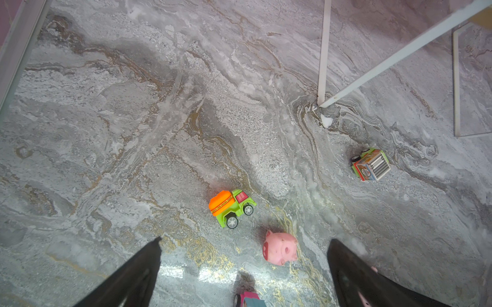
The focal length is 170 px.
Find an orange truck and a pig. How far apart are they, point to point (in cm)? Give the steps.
Orange truck: at (231, 204), depth ≈ 19.7 cm
Pig: at (280, 243), depth ≈ 20.0 cm
Difference in the image plane ≈ 7.2 cm
Depth difference = 20.0 - 19.7 = 0.3 cm
Distance = √(difference in the image plane² + depth difference²) = √(7.2² + 0.3²) = 7.2 cm
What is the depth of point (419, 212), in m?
0.28
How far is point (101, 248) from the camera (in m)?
0.19
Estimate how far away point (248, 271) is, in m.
0.22
